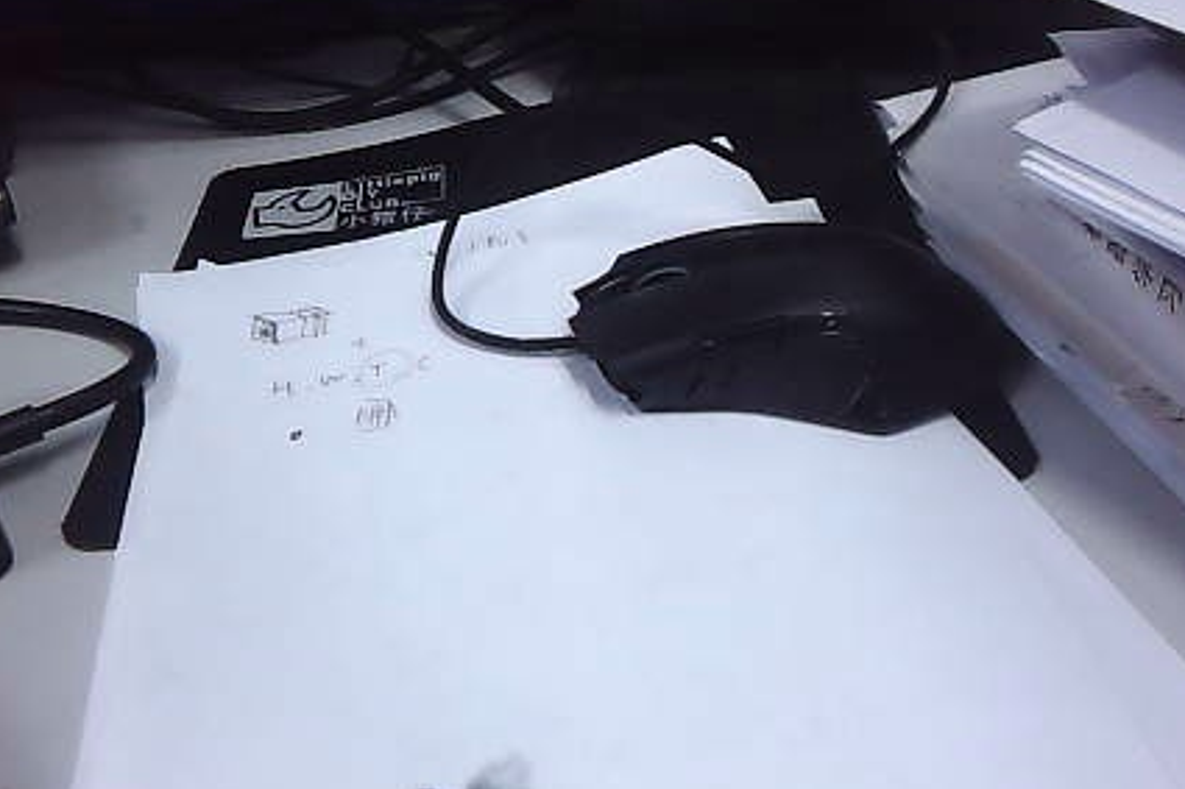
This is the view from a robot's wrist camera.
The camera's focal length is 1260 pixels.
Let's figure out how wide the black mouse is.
6 centimetres
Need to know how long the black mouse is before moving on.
12 centimetres
